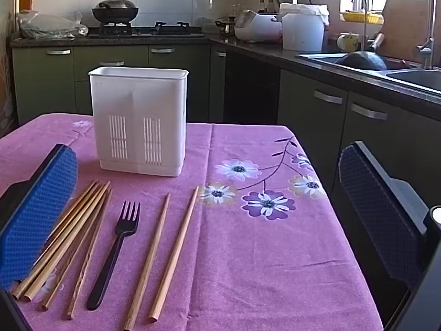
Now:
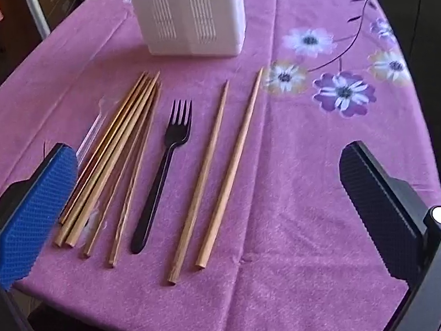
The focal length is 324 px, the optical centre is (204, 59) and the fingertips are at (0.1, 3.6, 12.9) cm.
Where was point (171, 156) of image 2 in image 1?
[122, 242]
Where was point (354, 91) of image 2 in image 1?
[277, 203]
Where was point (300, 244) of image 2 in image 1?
[238, 304]
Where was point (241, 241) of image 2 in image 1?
[187, 302]
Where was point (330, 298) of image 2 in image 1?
out of view
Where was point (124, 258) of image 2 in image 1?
[80, 313]
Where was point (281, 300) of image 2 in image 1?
out of view
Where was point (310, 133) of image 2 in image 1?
[240, 231]
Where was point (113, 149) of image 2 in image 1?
[69, 233]
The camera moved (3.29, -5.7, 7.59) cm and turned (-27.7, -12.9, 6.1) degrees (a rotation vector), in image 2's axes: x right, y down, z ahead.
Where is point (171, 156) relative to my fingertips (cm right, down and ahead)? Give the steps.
Same point in image 1: (122, 242)
Lens distortion: too large to triangulate
Depth ≈ 30.3 cm
Right of the camera ≈ -3.1 cm
Down from the camera ≈ 9.4 cm
From the fingertips = (right, down, depth) - fingertips = (-3.1, 9.4, 30.3) - (0.1, 3.6, 12.9) = (-3.2, 5.8, 17.4) cm
Between the fingers? no
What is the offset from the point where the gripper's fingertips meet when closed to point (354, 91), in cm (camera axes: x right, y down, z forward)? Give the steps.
Same point in image 1: (277, 203)
Lens distortion: too large to triangulate
Depth ≈ 33.0 cm
Right of the camera ≈ 16.7 cm
Down from the camera ≈ 3.6 cm
From the fingertips = (right, down, depth) - fingertips = (16.7, 3.6, 33.0) - (0.1, 3.6, 12.9) = (16.6, 0.0, 20.1) cm
Between the fingers? no
